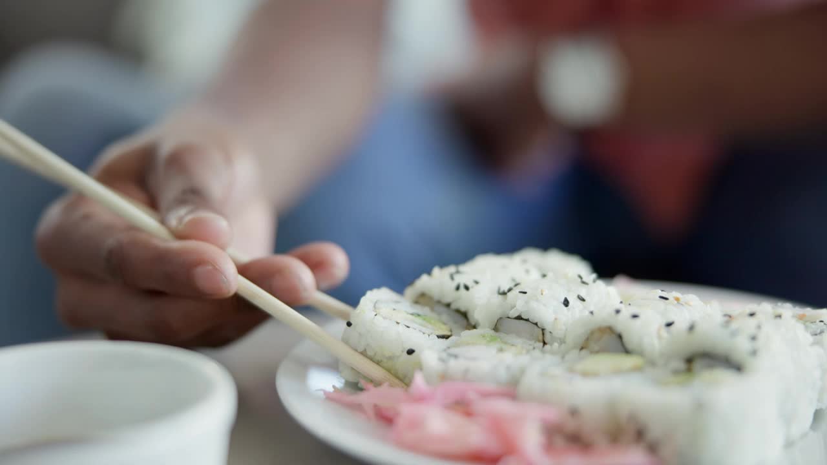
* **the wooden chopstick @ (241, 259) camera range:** 16 in
